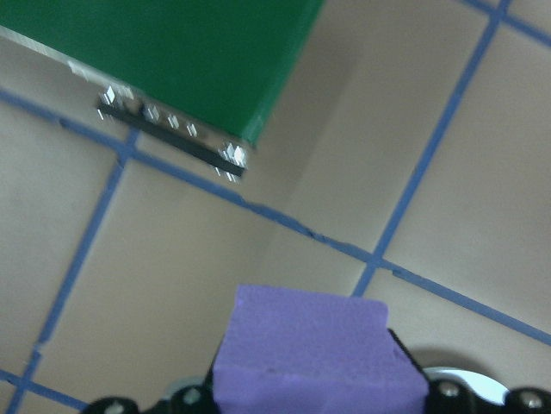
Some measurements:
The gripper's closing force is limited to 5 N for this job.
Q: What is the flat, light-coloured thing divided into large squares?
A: It is a tiled surface, probably a floor.
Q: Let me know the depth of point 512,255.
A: About 36.8 cm
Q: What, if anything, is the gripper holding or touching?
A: It appears to be holding a purple block.
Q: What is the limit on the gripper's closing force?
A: 5 N
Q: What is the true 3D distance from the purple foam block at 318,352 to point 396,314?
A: About 27.2 cm
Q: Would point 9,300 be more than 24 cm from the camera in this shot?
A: Yes
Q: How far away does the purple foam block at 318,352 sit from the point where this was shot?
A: About 12.3 cm
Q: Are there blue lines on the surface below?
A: Yes, there are.
